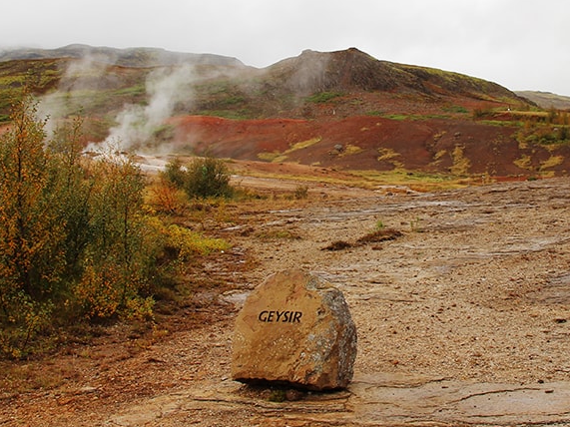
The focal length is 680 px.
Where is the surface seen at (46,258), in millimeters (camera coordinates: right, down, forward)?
(-3182, 578, 9852)

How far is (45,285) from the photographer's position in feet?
32.2

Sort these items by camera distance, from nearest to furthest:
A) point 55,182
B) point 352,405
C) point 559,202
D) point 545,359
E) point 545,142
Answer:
point 352,405 < point 545,359 < point 55,182 < point 559,202 < point 545,142

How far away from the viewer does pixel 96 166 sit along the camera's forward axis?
11820 millimetres

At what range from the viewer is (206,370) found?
7.77 metres

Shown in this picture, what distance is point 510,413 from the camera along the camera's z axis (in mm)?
5667

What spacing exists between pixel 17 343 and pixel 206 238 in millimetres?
9416

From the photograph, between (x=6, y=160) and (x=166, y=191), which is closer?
(x=6, y=160)

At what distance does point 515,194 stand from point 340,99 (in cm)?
4982

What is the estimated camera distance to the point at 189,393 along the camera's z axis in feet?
22.8

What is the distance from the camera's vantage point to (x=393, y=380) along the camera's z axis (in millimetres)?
6778

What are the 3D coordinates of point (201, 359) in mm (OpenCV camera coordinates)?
(-930, 1656, 8273)

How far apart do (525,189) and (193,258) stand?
15.0 metres

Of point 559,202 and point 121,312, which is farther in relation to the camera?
point 559,202

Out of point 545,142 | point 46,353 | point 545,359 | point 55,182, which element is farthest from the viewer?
point 545,142

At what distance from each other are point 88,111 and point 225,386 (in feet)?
214

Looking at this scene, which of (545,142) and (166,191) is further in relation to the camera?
(545,142)

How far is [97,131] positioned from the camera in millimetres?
59962

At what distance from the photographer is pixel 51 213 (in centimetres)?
976

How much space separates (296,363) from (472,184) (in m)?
33.6

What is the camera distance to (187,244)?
15422 millimetres

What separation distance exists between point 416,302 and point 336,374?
4.67 meters

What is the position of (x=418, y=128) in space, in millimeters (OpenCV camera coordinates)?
(10252, -6515, 51187)
